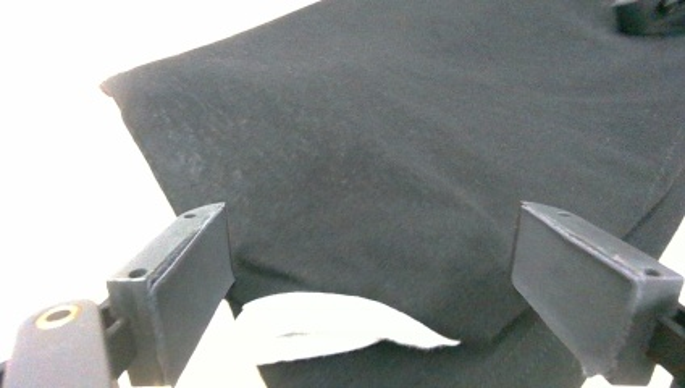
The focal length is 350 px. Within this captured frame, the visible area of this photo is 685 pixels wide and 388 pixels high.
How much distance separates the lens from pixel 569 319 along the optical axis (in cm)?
7.3

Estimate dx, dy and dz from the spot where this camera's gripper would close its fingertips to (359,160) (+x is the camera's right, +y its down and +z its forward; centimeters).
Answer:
(0.2, -1.0, 4.3)

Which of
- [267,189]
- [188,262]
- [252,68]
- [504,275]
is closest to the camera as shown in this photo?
[188,262]

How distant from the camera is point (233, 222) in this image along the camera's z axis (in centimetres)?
12.7

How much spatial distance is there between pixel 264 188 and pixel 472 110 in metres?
0.109

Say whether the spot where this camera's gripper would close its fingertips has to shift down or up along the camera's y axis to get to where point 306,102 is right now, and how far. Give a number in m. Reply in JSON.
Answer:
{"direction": "up", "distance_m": 0.039}

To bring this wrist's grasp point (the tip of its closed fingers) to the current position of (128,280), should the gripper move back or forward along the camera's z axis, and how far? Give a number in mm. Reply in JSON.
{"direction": "back", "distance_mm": 49}

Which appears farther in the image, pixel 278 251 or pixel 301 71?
pixel 301 71

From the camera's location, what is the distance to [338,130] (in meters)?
0.158

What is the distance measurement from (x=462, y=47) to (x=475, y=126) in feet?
0.202

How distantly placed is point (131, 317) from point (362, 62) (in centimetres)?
16.5

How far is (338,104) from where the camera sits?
168 mm

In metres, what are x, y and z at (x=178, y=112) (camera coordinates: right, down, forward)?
(-0.076, -0.038, 0.162)

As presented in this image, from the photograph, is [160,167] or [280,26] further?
[280,26]

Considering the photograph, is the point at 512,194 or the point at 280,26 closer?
the point at 512,194

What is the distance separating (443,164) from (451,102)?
0.135 ft

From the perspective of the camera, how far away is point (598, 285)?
6.6 cm

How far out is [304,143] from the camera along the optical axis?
0.503 ft

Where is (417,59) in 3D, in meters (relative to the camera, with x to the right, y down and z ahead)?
(0.042, -0.075, 0.195)

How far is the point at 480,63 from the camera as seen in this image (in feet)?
0.640

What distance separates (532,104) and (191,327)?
183 millimetres

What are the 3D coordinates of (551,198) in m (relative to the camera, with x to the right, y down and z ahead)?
(0.088, 0.002, 0.147)

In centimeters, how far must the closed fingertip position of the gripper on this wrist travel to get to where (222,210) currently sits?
4.1

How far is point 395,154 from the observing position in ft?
0.505

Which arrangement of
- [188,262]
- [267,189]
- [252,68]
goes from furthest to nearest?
[252,68] > [267,189] > [188,262]

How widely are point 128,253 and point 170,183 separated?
0.104 feet

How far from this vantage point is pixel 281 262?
0.415 feet
